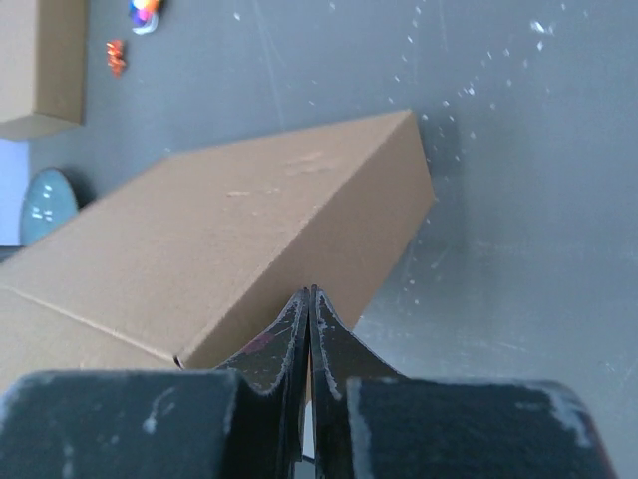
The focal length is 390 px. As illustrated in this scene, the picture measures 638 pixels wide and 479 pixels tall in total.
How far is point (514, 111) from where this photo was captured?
238 mm

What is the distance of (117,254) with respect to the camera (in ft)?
0.663

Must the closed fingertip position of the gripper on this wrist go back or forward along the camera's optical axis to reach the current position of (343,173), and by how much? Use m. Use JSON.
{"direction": "forward", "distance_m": 0.039}

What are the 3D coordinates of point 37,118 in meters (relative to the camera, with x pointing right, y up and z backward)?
(-0.387, 0.171, -0.530)

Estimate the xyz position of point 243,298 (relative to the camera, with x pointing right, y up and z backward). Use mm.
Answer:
(-25, -19, -130)

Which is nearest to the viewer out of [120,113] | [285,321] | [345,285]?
[285,321]

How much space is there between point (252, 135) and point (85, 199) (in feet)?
1.090

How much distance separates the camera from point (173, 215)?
0.729 ft

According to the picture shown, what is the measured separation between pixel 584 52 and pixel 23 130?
732mm

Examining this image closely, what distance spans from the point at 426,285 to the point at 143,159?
1.220 ft

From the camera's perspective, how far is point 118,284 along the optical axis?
16.9 cm

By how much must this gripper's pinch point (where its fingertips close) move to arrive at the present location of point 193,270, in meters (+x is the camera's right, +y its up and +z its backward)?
(-0.046, 0.009, -0.005)

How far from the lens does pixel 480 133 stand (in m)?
0.250

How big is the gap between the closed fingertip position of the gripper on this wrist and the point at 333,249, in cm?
3.0

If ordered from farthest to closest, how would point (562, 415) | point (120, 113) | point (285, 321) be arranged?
point (120, 113) > point (285, 321) > point (562, 415)

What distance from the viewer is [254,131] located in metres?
0.363

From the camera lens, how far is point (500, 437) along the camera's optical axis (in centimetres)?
3.0

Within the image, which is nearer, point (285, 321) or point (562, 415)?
point (562, 415)

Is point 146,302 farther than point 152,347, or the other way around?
point 146,302

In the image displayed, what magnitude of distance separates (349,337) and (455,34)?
244mm

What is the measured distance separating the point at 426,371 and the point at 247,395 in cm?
26.1

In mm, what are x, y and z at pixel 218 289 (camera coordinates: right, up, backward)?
(-35, -16, -137)

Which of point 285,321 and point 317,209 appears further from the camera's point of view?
point 317,209

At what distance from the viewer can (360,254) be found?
7.49 inches

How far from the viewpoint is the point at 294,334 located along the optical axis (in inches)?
3.85

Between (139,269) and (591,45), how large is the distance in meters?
0.266

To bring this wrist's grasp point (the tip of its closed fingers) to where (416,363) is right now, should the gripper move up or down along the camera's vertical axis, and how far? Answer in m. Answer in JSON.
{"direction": "down", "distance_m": 0.065}
